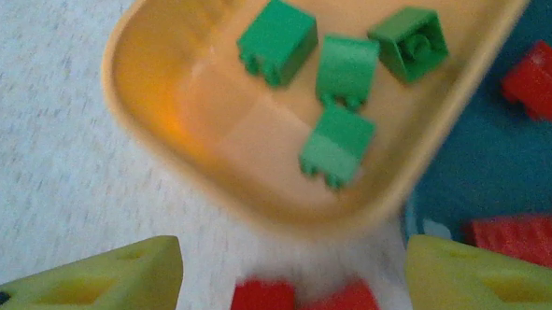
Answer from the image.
**In the gripper frame, how far must I translate up or down so I'm aligned with the orange-yellow container at pixel [136, 77]? A rough figure will do. Reply in plain English.**
The up/down offset of the orange-yellow container at pixel [136, 77] from the tool axis, in the end effector's frame, is 4 millimetres up.

**How far is the teal container at pixel [491, 161] from the end effector fingertips? A rough figure will do. Reply in plain English.**
Distance from the fingertips to the teal container at pixel [491, 161]: 167 millimetres.

**right shift needed to reach the orange-yellow container at pixel [136, 77]? (yes/no)**
No.

**Estimate the distance from the camera to the orange-yellow container at pixel [136, 77]. A rough figure will do. Reply in plain English.**
The orange-yellow container at pixel [136, 77] has a depth from the camera of 199 millimetres.

